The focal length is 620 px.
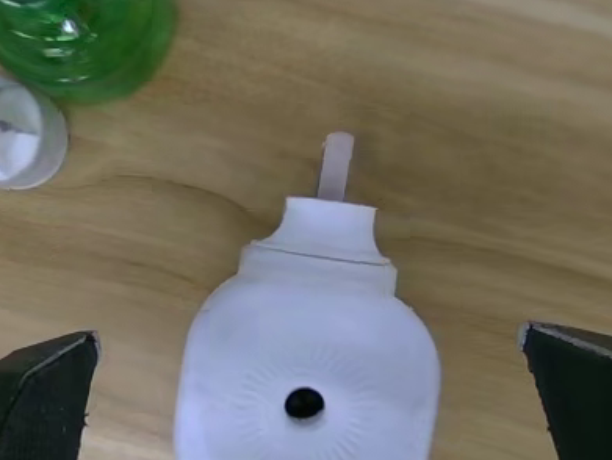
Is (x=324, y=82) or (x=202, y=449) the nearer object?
(x=202, y=449)

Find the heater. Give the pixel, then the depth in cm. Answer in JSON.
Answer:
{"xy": [307, 396], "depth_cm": 11.6}

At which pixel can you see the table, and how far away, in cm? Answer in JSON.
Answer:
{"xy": [572, 144], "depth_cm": 17.2}

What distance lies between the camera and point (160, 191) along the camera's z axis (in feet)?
0.550

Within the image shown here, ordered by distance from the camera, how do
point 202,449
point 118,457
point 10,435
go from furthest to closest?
point 118,457, point 202,449, point 10,435

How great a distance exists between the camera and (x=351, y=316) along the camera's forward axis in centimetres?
11.8

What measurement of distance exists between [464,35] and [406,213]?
0.165 ft

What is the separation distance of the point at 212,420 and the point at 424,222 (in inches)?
3.31

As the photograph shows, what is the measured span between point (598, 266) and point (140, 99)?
13.4 centimetres

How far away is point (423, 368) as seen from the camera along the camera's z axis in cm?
11.9

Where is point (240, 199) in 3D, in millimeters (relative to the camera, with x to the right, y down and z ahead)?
(-18, -8, 169)

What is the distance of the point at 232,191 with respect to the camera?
0.555 feet

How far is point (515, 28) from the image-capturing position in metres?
0.172

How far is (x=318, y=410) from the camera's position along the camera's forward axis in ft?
0.381

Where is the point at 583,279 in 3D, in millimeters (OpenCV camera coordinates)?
(76, 14, 172)

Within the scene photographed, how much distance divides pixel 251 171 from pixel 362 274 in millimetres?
58

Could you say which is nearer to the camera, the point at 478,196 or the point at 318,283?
the point at 318,283

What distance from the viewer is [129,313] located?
167 millimetres

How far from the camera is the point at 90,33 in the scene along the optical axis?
0.133 m
